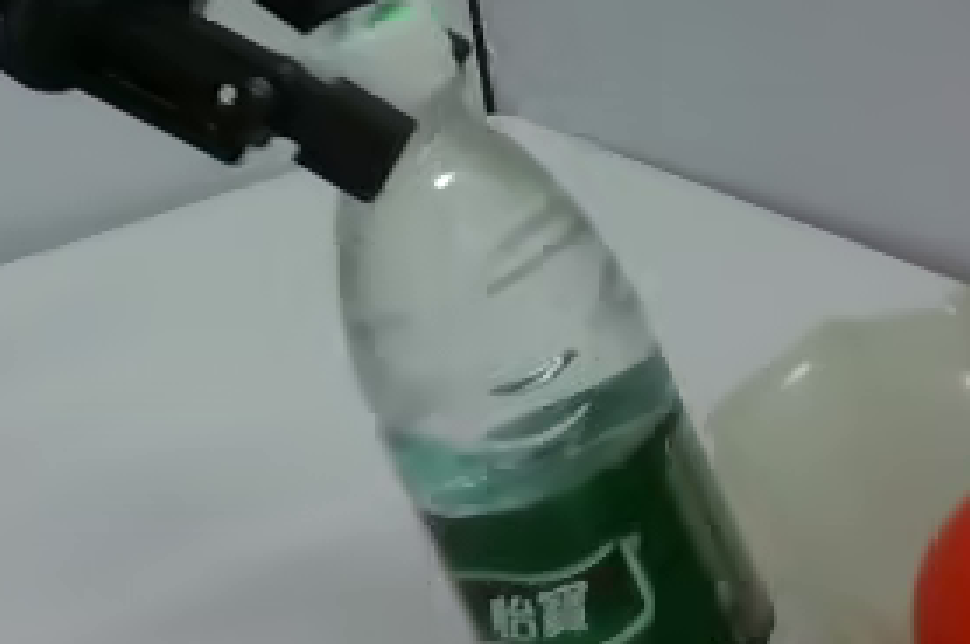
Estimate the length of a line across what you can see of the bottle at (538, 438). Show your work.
True span ≈ 5.9 cm
Endpoints: (411, 493), (675, 380)
Span in the image = √((675 - 411)² + (493 - 380)²) = 287 px
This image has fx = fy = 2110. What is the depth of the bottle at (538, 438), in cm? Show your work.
Depth = focal length × true span / span in the image = 2110 × 5.9 / 287 = 43.4 cm
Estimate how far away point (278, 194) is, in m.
0.937
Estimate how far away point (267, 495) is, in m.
0.663
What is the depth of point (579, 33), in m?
0.905
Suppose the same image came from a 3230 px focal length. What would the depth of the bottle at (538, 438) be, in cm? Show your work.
Depth = focal length × true span / span in the image = 3230 × 5.9 / 287 = 66.4 cm
